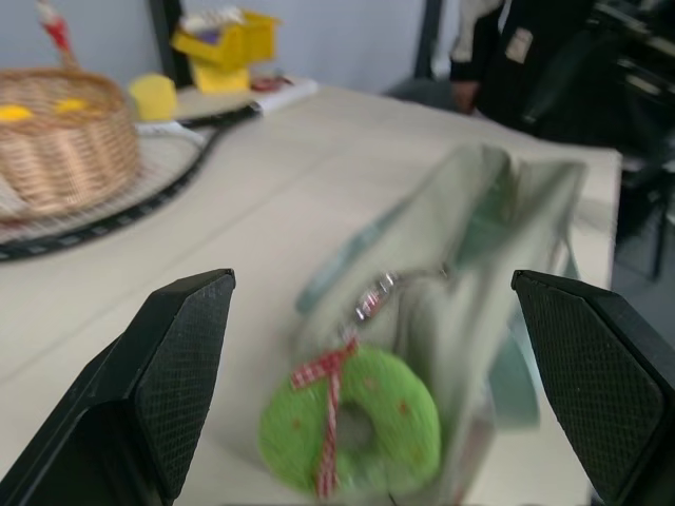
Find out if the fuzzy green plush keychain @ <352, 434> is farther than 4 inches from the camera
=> yes
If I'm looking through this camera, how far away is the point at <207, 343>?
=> 3.3 inches
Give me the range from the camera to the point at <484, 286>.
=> 6.7 inches
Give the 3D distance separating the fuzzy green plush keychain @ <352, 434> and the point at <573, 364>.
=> 3.8 inches
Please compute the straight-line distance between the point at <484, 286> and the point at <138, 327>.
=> 5.4 inches
